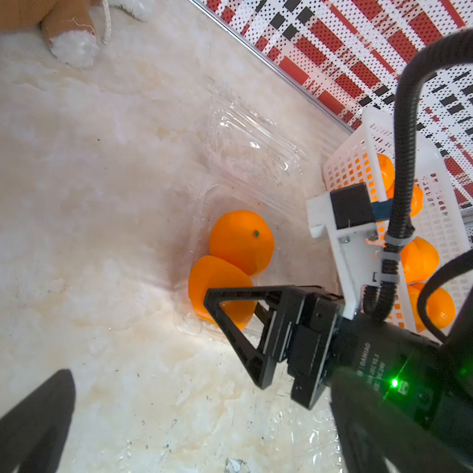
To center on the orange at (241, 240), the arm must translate right.
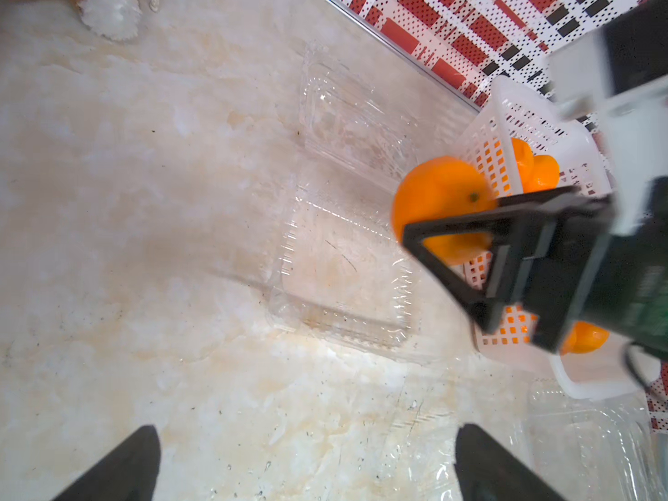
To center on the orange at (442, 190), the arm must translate right.
